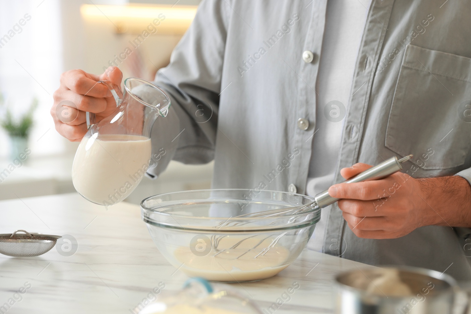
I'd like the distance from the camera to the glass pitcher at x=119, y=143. 866 mm
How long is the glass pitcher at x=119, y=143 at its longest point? 162 mm
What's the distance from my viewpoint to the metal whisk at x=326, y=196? 825 mm
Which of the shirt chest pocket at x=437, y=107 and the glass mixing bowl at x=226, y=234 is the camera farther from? The shirt chest pocket
